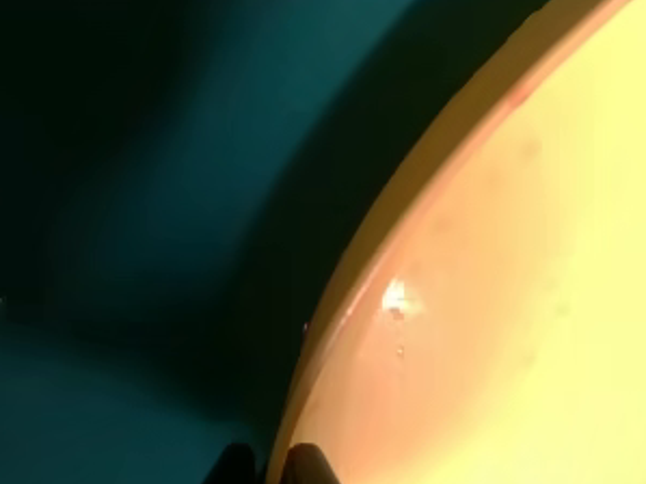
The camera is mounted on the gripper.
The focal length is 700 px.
Estimate the true distance between the surface at (478, 426) and the surface at (109, 81).
A. 51 mm
B. 110 mm
C. 75 mm
D. 162 mm

C.

Give an estimate of the distance between the surface at (154, 59) and the surface at (210, 426).
A. 32 mm
B. 19 mm
C. 54 mm

C.

Please tell me the depth of the surface at (489, 124) as seen from the camera.
A. 180 mm
B. 85 mm

B.

How much distance separates the camera from the surface at (109, 81)?
A. 106 mm
B. 72 mm

B.

Looking at this photo, what's the depth of the surface at (154, 59)?
A. 145 mm
B. 291 mm
C. 586 mm
D. 72 mm

D.

Is the surface at (210, 426) out past 45 mm from the camera?
A. Yes
B. No

A.

Estimate the true distance between the surface at (292, 303) and the surface at (370, 143).
A. 11 mm
B. 5 mm
C. 24 mm
D. 3 mm

C.

